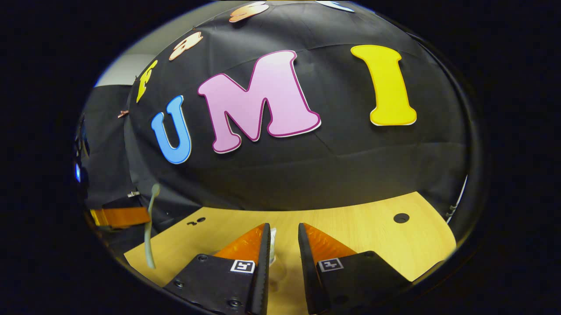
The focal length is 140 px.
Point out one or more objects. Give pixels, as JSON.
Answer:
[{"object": "toothpaste", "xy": [272, 238]}]

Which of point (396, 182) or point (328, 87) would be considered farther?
point (396, 182)

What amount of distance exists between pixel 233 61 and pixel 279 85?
205 millimetres

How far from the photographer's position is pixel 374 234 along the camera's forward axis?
9.93 inches

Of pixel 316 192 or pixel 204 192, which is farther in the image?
pixel 204 192

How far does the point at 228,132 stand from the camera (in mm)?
421

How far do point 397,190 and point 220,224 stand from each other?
2.356 ft

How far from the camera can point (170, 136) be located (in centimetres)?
49.3

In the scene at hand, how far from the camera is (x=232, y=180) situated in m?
0.514

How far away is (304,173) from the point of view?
42.2 centimetres

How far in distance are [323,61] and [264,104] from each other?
9.01 inches

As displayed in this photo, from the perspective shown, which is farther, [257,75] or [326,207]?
[326,207]

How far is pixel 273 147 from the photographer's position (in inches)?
16.15

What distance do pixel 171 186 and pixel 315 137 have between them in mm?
878

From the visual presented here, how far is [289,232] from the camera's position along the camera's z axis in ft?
1.268

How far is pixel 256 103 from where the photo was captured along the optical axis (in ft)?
1.209

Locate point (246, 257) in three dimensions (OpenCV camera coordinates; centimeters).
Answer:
(-2.5, 7.9, 7.7)

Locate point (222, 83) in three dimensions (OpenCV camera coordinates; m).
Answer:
(-0.190, -0.288, 0.364)
